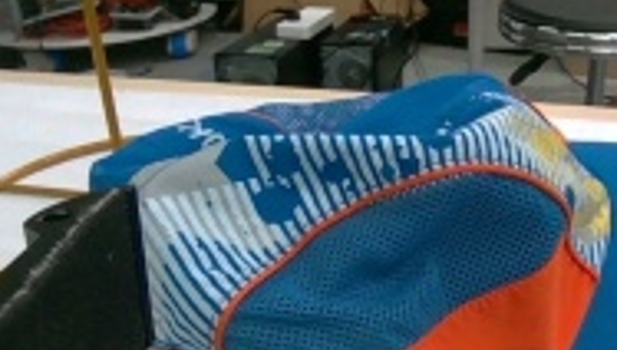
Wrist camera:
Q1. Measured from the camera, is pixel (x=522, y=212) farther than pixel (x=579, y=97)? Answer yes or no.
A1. no

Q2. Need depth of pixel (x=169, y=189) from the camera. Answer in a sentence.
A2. Along the camera's viewing axis, pixel (x=169, y=189) is 20.3 cm out.

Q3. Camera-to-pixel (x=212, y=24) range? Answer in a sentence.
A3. The estimated depth of pixel (x=212, y=24) from the camera is 345.9 cm.

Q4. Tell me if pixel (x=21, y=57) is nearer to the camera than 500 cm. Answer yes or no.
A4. yes

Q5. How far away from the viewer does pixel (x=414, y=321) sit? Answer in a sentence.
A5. The range from the camera to pixel (x=414, y=321) is 19.5 cm.

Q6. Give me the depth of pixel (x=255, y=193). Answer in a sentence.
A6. Relative to the camera, pixel (x=255, y=193) sits at a depth of 20.5 cm.

